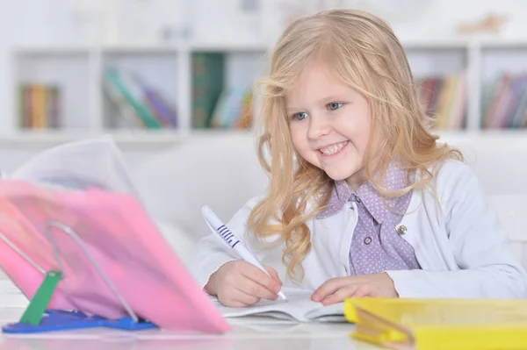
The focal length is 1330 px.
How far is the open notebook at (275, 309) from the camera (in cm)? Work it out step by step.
Opposite edges: (211, 299), (343, 307)
Actual span: about 13.9 cm
Apparent span = sqrt((343 - 211)^2 + (307 - 299)^2) = 132 px
Distance = focal length * actual span / apparent span = 1330 * 13.9 / 132 = 140.1 cm
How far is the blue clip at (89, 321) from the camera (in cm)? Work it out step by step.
Opposite edges: (1, 328), (153, 323)
Actual span: about 15.3 cm
Apparent span = sqrt((153 - 1)^2 + (328 - 323)^2) = 152 px
Distance = focal length * actual span / apparent span = 1330 * 15.3 / 152 = 133.9 cm
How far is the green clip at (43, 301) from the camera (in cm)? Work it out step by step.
Opposite edges: (58, 270), (28, 323)
Actual span: about 6.1 cm
Apparent span = sqrt((58 - 28)^2 + (323 - 270)^2) = 61 px
Distance = focal length * actual span / apparent span = 1330 * 6.1 / 61 = 133.0 cm
